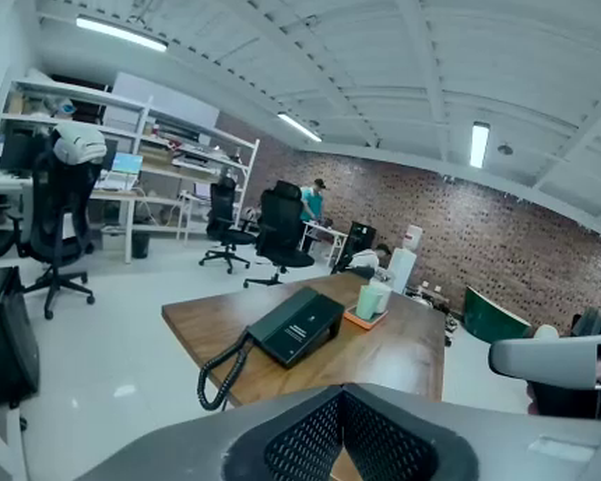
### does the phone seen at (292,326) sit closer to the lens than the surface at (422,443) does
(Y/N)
N.

